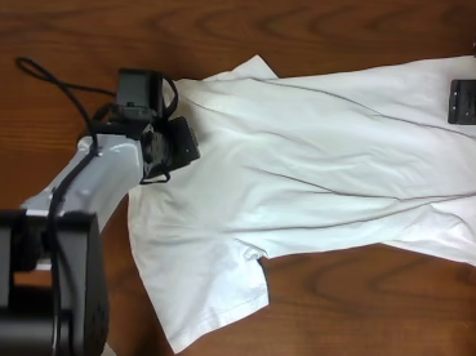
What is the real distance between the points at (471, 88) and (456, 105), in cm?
3.6
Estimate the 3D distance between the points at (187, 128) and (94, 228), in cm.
37.9
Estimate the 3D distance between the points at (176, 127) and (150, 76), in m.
0.115
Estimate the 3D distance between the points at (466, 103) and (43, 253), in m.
0.625
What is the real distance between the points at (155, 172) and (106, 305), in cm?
35.5
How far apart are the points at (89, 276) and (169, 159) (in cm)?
36.4
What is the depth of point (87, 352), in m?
0.477
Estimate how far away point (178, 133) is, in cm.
84.3
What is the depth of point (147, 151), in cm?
67.7
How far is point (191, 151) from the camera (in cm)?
84.2
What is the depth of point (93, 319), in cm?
48.9
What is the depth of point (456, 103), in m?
0.889
